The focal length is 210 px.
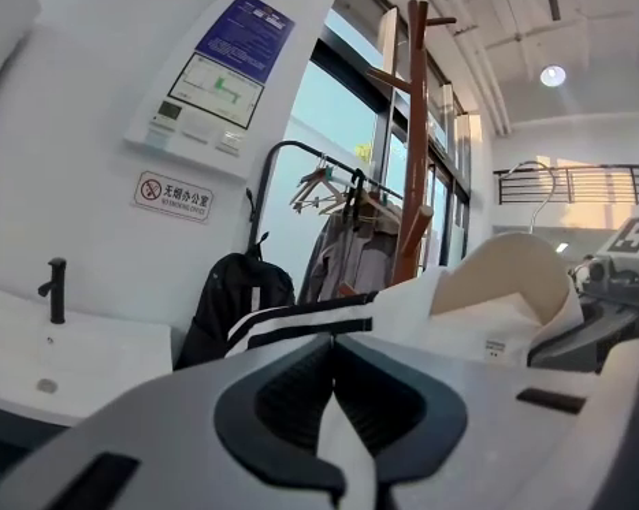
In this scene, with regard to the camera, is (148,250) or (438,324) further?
(148,250)

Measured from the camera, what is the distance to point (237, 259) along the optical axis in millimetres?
628

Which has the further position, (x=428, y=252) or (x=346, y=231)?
(x=428, y=252)

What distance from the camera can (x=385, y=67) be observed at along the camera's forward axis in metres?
1.61

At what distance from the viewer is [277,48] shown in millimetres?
633

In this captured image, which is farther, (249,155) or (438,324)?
(249,155)

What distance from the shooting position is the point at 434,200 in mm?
2258

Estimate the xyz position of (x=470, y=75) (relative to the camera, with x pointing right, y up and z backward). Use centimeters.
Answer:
(277.3, 327.9, -243.1)

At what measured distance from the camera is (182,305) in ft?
2.07

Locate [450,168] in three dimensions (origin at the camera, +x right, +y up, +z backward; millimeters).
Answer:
(1873, 1208, -2463)

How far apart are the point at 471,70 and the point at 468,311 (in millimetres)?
4951

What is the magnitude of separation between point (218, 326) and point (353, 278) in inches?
27.02

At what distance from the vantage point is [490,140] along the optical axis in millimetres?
3600

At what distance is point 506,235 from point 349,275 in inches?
36.96

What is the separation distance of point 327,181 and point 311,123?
30.56 inches

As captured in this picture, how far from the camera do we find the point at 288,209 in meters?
1.02

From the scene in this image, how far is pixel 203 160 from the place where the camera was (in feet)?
1.92

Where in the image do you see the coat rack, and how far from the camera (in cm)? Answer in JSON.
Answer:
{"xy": [413, 163], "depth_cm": 27.1}
